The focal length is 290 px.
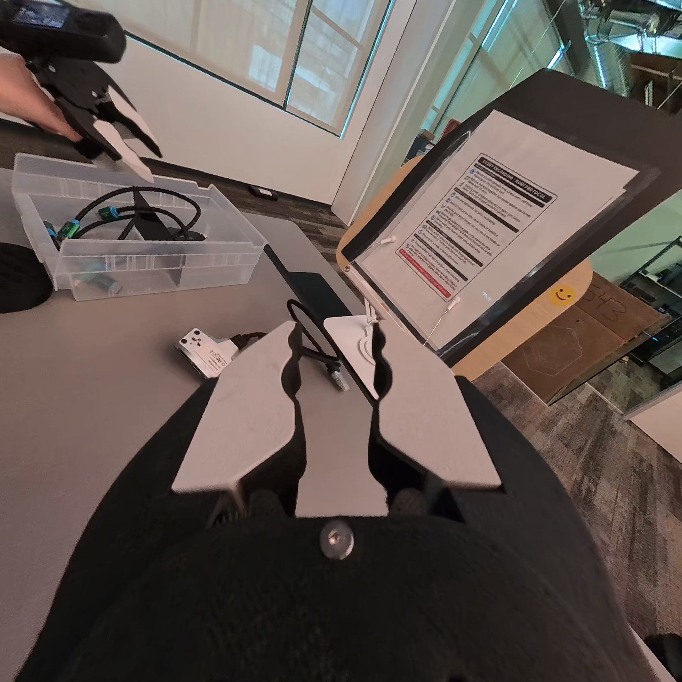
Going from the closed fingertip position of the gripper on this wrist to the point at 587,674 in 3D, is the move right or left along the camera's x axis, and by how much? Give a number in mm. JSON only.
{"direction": "right", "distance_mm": 33}

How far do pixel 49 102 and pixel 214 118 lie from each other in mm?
2715

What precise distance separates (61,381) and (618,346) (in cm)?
281.7

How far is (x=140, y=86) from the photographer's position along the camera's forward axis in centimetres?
204.4

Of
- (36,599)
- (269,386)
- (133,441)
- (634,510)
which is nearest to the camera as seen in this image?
(269,386)

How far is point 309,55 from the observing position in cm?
249.2

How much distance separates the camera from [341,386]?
0.48 metres

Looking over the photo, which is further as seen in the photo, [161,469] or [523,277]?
[523,277]

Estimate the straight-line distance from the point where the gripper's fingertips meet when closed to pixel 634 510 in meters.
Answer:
2.80

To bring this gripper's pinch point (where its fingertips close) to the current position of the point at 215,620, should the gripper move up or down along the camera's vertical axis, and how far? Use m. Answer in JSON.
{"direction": "down", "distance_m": 0.048}

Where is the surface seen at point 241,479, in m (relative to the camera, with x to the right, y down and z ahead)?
(-0.022, 0.031, 0.064)

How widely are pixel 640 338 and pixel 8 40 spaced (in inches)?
112.97

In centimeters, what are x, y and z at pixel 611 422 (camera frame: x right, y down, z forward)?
(258.9, 77.7, 273.9)

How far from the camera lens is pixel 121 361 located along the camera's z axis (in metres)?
0.36

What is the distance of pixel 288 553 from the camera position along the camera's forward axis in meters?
0.05

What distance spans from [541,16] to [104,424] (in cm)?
563.0

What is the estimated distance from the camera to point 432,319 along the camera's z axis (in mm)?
419

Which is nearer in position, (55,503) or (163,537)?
(163,537)

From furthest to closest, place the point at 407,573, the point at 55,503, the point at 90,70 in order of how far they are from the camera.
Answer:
the point at 90,70 → the point at 55,503 → the point at 407,573

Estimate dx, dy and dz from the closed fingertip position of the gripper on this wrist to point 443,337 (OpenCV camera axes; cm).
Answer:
(14.7, 0.3, 26.1)

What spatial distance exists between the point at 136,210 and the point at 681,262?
7.18 metres

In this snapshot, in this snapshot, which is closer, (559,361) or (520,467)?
(520,467)

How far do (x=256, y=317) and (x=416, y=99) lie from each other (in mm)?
3567

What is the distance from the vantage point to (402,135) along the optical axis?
312.6 centimetres

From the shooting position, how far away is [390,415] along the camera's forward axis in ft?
0.26

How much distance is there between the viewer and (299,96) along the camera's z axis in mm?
2675

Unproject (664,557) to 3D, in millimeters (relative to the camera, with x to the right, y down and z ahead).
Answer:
(1878, 1256, 1660)
